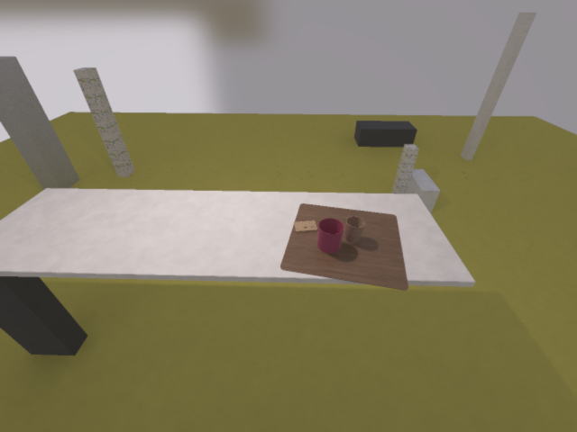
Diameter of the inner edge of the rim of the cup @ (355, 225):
6.7 centimetres
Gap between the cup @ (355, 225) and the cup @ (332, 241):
2.2 centimetres
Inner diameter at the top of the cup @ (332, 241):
9.1 centimetres
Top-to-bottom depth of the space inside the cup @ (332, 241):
9.6 centimetres
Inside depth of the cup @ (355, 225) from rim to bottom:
8.5 centimetres
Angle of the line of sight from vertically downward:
53°
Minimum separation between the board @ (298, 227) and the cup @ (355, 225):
11.4 centimetres
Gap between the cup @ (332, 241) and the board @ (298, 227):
4.9 centimetres
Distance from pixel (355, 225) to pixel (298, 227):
22.9 centimetres
